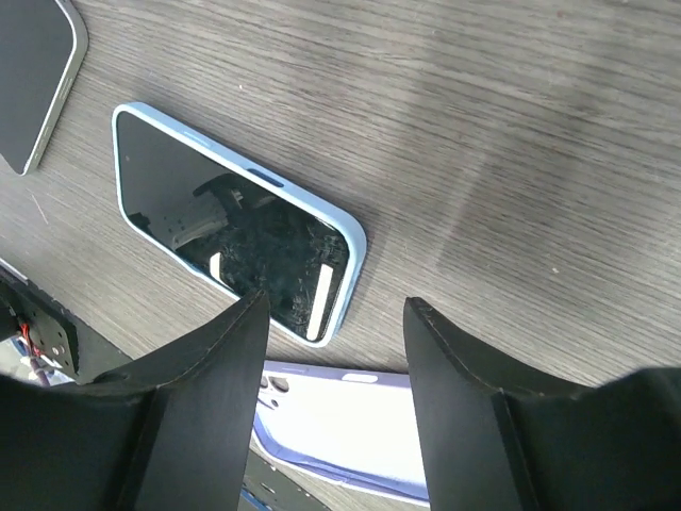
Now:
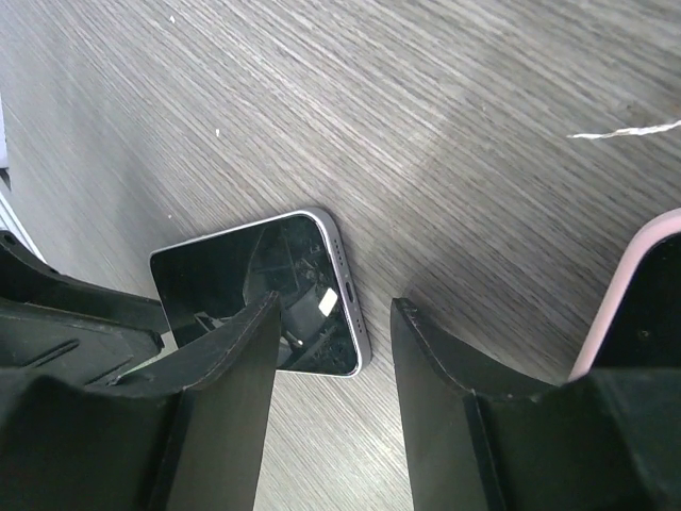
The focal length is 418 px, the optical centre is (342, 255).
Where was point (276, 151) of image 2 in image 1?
out of view
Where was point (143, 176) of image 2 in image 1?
out of view
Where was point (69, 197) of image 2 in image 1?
out of view
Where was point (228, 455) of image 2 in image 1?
on the gripper
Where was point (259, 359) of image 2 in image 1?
on the gripper
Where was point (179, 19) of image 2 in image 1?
out of view
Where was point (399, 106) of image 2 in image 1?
out of view
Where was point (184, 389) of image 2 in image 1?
on the gripper
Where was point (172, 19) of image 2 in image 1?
out of view
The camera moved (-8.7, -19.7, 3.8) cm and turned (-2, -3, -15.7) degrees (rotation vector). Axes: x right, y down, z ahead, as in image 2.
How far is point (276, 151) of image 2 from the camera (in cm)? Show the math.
Match in image 1: out of view, so can't triangulate
Estimated depth ≈ 17.0 cm
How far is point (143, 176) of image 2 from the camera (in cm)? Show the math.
Match in image 1: out of view, so can't triangulate
Estimated depth ≈ 24.6 cm
